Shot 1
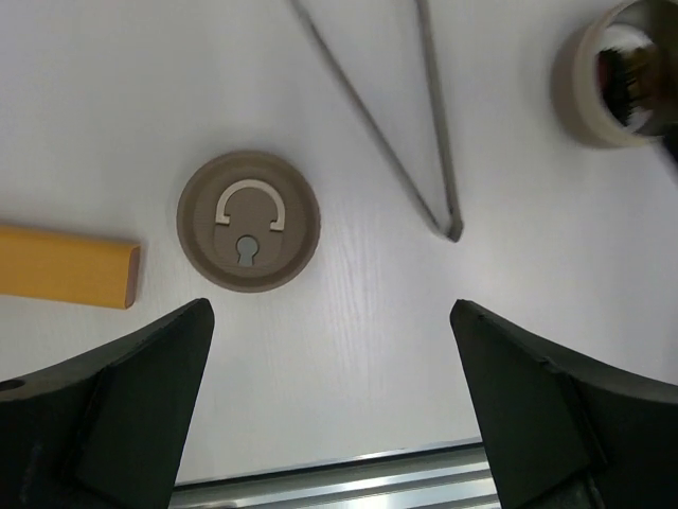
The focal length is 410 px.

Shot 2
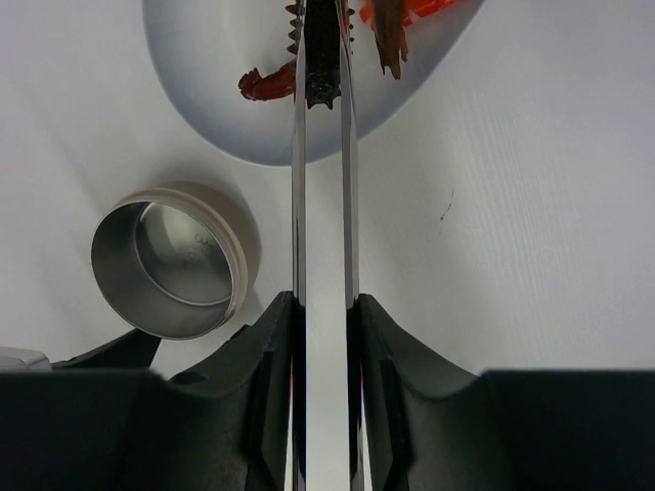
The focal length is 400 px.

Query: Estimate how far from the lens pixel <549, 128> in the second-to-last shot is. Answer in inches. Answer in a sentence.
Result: The picture puts pixel <549, 128> in the second-to-last shot at a depth of 14.7in.
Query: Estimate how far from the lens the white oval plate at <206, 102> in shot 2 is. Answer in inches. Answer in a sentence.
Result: The white oval plate at <206, 102> in shot 2 sits 10.5in from the camera.
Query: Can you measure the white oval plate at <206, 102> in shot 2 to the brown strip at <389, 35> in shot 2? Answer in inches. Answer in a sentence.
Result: A straight line from the white oval plate at <206, 102> in shot 2 to the brown strip at <389, 35> in shot 2 would be 4.9in long.
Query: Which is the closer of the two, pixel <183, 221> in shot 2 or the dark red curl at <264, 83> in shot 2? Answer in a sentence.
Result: Between pixel <183, 221> in shot 2 and the dark red curl at <264, 83> in shot 2, the one that comes first in depth is the dark red curl at <264, 83> in shot 2.
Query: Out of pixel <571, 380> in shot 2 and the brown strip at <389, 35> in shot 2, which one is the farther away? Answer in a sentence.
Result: Of pixel <571, 380> in shot 2 and the brown strip at <389, 35> in shot 2, the one farther from the camera is the brown strip at <389, 35> in shot 2.
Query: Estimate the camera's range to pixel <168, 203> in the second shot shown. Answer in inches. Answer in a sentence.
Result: The distance between the lens and pixel <168, 203> in the second shot shown is 11.0in.
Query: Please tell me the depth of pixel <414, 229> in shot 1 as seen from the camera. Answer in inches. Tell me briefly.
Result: The scene depth at pixel <414, 229> in shot 1 is 14.5in.
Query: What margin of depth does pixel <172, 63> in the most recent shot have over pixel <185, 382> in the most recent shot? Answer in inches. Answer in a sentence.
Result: The extra depth of pixel <172, 63> in the most recent shot over pixel <185, 382> in the most recent shot is 7.5in.
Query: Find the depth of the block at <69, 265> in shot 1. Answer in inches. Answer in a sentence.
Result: In camera coordinates, the block at <69, 265> in shot 1 has a depth of 12.2in.
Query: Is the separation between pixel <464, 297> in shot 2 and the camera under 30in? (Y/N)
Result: Y
